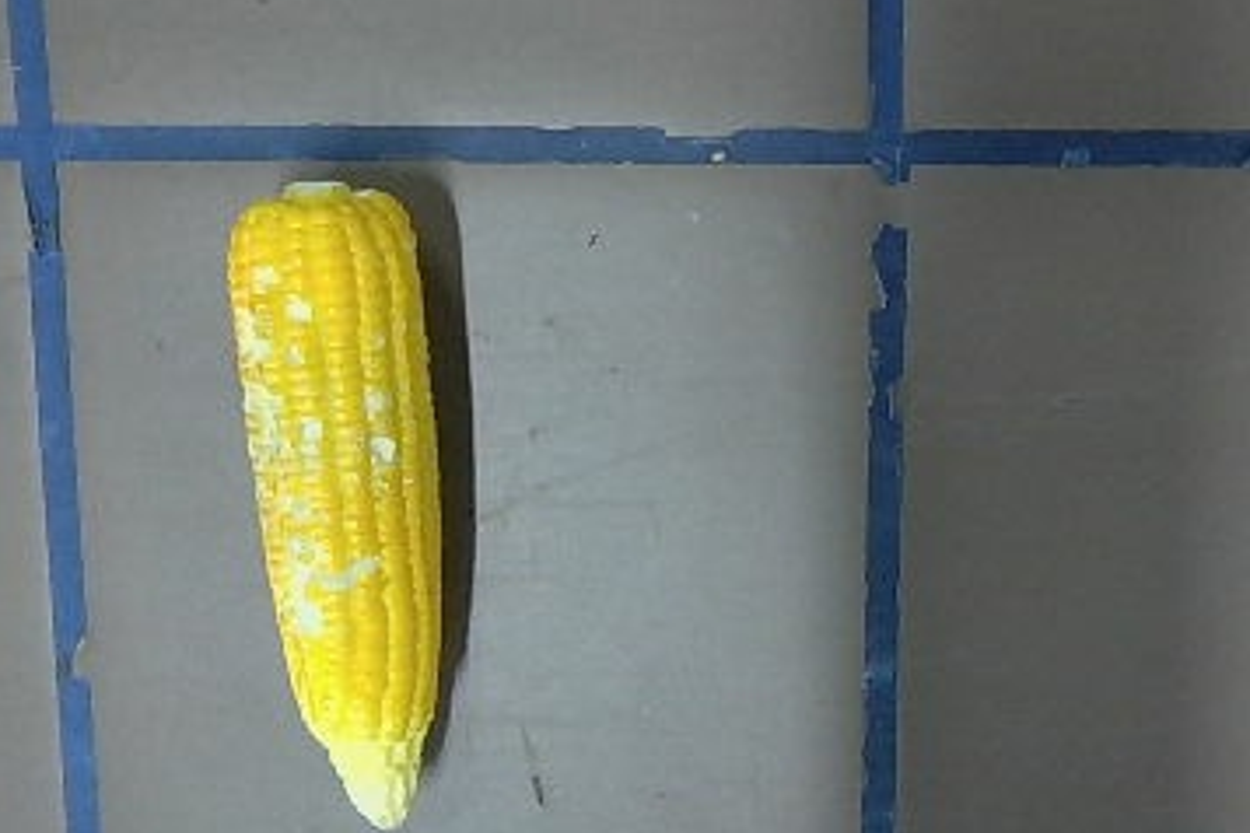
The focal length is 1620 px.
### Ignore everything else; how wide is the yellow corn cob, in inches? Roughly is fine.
2 in

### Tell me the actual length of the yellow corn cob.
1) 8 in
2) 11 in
1

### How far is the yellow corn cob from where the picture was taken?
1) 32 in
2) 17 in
2

